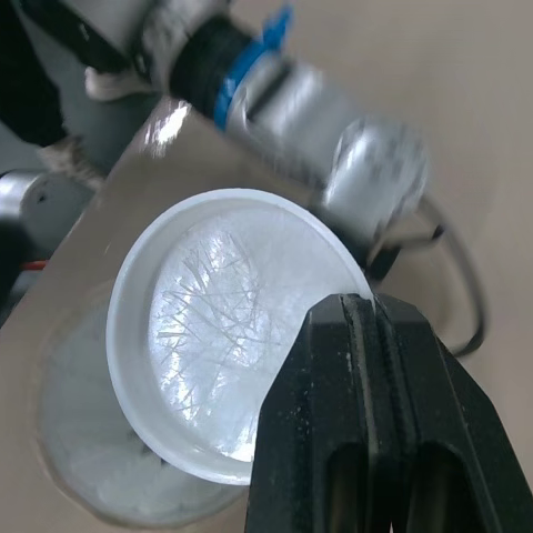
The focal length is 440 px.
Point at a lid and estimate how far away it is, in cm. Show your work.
Position in the image: (221, 321)
Edges: (141, 439), (297, 205)
Apparent span = √((297 − 141)² + (439 − 205)²) = 281 px
Real span ≈ 7.2 cm
Depth = focal length × real span ÷ apparent span = 440 × 7.2 ÷ 281 = 11.3 cm
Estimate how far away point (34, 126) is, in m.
0.916
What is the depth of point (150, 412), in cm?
11.4
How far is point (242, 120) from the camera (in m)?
0.223
